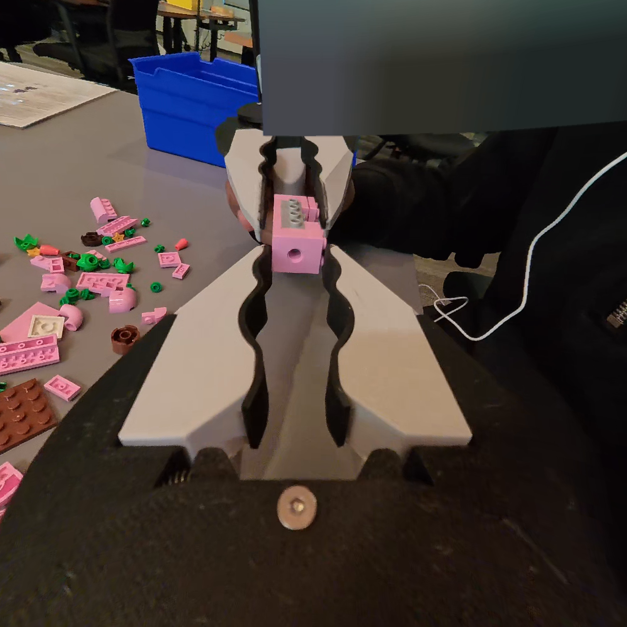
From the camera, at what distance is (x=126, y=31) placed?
66.40 inches

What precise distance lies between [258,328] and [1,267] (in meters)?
0.241

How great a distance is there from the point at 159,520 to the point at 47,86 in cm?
75.2

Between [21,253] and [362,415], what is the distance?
296 millimetres

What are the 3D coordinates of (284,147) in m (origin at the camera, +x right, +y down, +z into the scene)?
(-0.022, -0.122, 0.230)

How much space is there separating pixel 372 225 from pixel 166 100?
0.296 meters

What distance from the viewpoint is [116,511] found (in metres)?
0.056

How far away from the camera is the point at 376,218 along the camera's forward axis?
35.8 centimetres

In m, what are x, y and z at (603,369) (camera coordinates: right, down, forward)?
(0.148, 0.027, 0.182)

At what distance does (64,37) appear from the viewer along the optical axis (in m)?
2.032

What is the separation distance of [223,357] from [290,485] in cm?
3.5

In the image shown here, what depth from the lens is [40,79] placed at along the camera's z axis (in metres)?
0.526

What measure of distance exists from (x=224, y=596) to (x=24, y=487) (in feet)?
0.131

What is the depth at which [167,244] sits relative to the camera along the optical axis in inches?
11.54

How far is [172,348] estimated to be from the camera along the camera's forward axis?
0.083 meters

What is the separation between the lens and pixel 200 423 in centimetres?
6.7

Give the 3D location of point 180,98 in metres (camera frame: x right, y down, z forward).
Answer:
(-0.164, -0.265, 0.376)

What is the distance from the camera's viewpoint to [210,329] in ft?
0.290
